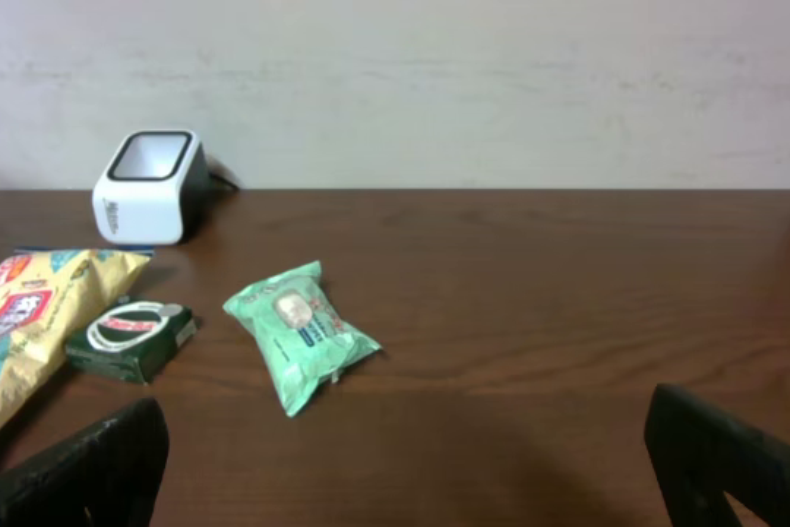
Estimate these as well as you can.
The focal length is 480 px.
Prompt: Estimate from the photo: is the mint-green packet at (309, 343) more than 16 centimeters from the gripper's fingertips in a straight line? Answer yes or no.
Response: yes

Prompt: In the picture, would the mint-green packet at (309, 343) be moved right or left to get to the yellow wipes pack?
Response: left

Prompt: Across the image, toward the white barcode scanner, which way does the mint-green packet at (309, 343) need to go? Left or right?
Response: left

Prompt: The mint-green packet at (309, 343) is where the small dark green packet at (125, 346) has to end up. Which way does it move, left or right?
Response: right

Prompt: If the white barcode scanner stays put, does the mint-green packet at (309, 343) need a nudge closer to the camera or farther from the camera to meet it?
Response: farther

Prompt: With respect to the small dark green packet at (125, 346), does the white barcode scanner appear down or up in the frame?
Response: up

